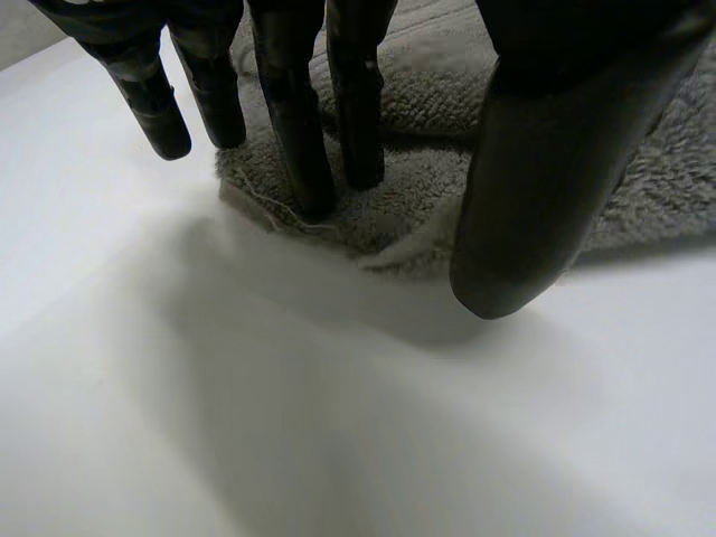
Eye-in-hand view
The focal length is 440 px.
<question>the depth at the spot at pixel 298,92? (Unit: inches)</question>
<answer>About 5.6 in from the camera.</answer>
